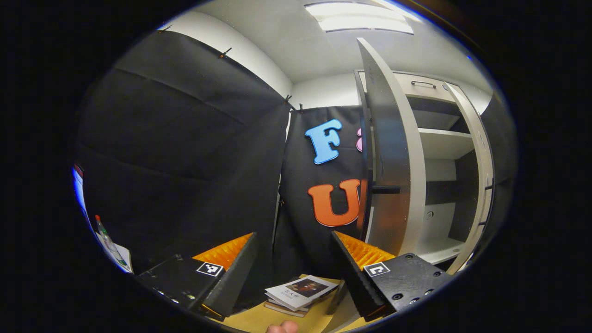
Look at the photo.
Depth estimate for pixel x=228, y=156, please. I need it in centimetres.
about 63.9 centimetres

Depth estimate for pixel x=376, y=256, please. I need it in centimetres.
about 8.0 centimetres

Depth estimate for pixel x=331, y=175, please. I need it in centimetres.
about 92.3 centimetres

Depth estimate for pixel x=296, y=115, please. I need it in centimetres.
about 115.8 centimetres

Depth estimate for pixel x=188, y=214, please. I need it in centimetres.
about 46.0 centimetres

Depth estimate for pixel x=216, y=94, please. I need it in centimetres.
about 54.3 centimetres

